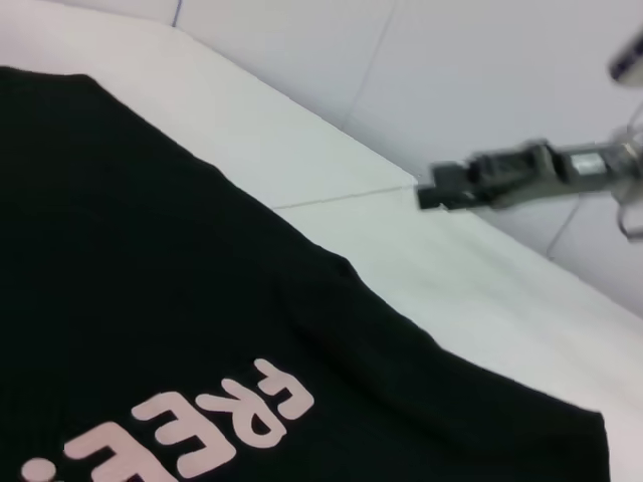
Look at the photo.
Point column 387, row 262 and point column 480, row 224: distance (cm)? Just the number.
28.3
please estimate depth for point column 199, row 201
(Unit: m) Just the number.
0.531
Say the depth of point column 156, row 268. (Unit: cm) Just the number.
41.9
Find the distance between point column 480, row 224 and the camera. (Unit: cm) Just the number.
83.3
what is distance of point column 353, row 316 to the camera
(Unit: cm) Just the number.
46.8
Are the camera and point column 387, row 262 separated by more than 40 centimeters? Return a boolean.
true
